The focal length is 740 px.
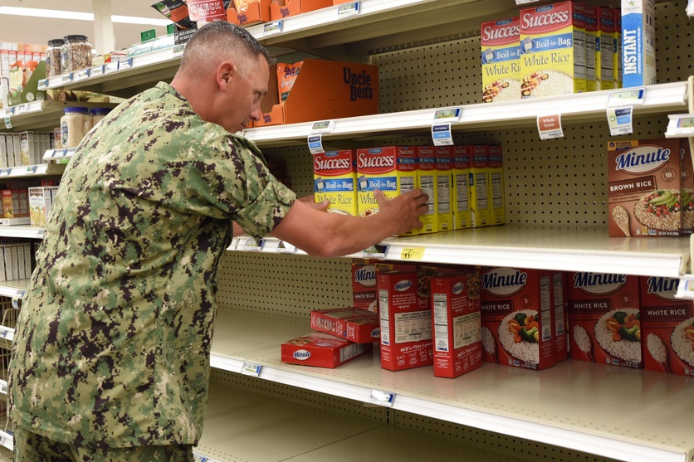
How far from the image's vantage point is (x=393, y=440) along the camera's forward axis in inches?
114

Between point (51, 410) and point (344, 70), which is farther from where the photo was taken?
point (344, 70)

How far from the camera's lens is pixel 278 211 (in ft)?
6.21

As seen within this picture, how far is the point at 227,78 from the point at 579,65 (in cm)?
93

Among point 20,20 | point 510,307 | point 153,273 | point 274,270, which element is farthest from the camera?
point 20,20

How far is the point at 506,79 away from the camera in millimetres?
2059

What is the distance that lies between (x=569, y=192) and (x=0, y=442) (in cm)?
343

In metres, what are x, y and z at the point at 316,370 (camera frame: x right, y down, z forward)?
(-0.10, 0.48, 2.53)

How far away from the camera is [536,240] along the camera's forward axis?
6.81ft

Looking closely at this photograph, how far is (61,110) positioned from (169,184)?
2337mm

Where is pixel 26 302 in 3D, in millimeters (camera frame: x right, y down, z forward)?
(-893, 199, 2053)

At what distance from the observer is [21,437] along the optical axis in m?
2.02

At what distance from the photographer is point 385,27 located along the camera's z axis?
2.68m

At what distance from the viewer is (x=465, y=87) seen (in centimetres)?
273

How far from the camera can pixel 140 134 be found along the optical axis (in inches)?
73.2

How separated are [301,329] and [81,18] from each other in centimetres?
1001

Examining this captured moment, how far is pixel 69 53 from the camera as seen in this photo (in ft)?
11.9

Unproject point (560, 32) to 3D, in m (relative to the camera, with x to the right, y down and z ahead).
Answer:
(0.55, -0.51, 1.93)

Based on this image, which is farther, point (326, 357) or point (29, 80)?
point (29, 80)

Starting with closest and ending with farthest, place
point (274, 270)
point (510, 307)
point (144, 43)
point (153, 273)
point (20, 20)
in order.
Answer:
point (153, 273), point (510, 307), point (144, 43), point (274, 270), point (20, 20)

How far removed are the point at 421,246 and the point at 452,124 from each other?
0.36 m

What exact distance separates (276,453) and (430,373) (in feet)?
2.62

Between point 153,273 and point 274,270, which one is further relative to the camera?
point 274,270
